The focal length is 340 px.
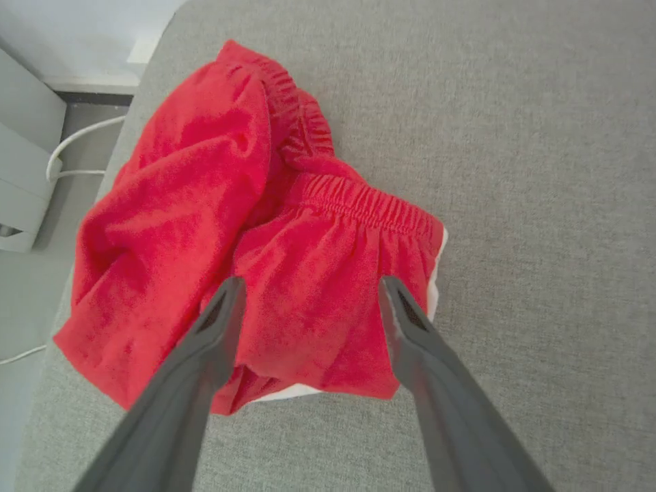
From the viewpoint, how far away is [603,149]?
0.649 feet

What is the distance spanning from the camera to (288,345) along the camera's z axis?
5.27 inches

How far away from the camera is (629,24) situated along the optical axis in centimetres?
23.9

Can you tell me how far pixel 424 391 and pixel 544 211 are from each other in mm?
160

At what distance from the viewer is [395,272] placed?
0.470 ft

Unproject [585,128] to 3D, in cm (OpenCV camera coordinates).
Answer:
(15.7, -7.2, 20.4)

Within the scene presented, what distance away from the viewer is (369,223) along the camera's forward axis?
0.151 meters

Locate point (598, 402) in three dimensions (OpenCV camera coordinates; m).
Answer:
(0.130, 0.075, 0.154)

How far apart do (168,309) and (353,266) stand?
0.266ft

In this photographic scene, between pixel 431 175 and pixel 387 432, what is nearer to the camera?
pixel 387 432

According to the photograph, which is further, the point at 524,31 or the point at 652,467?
the point at 524,31

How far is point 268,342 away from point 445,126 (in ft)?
0.561

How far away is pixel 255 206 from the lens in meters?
0.158

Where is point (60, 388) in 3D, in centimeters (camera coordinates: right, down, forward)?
(-17.4, 9.2, 20.8)

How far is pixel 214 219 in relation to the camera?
0.145 meters

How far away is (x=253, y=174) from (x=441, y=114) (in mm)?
136

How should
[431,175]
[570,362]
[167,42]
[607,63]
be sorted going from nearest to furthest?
[570,362] → [431,175] → [607,63] → [167,42]

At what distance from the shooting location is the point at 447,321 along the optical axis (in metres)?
0.174

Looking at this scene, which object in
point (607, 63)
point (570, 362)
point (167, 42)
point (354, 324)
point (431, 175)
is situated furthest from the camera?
point (167, 42)

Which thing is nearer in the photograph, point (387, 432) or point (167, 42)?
point (387, 432)

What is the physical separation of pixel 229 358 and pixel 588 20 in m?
0.332

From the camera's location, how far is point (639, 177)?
0.189 m

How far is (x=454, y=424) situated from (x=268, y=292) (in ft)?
0.291
